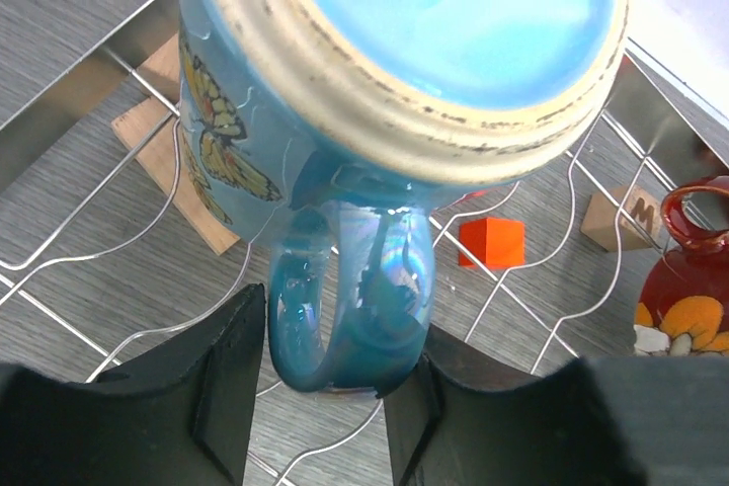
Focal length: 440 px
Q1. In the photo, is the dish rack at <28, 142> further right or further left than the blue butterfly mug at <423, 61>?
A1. left

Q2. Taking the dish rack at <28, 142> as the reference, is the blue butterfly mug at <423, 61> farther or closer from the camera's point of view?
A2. closer

